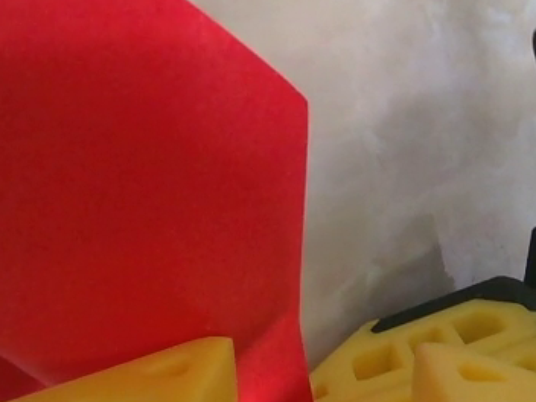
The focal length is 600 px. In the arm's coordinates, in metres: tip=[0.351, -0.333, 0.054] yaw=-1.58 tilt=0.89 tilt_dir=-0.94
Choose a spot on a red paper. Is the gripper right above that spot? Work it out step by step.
Red paper: pixel (76, 160)
Spot straight below the gripper: (196, 322)
Gap right in the image: about -0.034 m
Gap up in the image: about 0.033 m
Image right, in the arm's axes = (cos(yaw), sin(yaw)) = (cos(-1.58), sin(-1.58)) = (-0.009, -1.000)
Image up, in the arm's axes = (-sin(yaw), cos(yaw)) = (1.000, -0.009)
Move = gap right * image right + gap up * image up = -0.034 * (-0.009, -1.000) + 0.033 * (1.000, -0.009) = (0.033, 0.034) m
New position = tip + move = (0.351, -0.333) + (0.033, 0.034) = (0.384, -0.299) m
Distance to move = sqrt(0.033^2 + 0.034^2) = 0.047 m
Lined up (within 0.02 m)? 0.047 >= 0.02, so no
